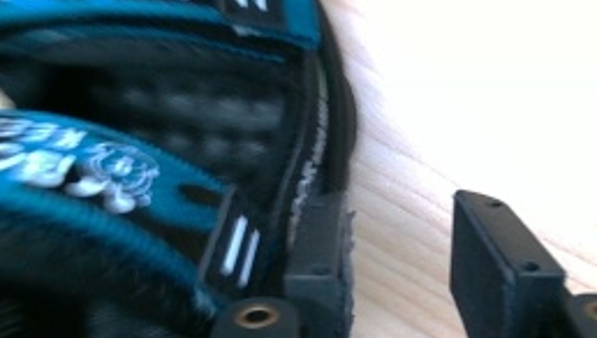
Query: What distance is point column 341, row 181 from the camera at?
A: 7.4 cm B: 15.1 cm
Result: B: 15.1 cm
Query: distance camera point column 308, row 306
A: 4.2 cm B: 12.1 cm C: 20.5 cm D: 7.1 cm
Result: D: 7.1 cm
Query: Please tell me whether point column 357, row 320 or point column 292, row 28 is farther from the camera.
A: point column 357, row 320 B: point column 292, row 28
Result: A: point column 357, row 320
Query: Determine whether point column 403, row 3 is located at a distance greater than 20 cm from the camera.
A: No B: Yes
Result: A: No
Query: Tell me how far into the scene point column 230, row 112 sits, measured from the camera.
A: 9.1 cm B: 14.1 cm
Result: B: 14.1 cm
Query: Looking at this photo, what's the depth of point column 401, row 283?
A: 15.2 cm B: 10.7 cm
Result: A: 15.2 cm
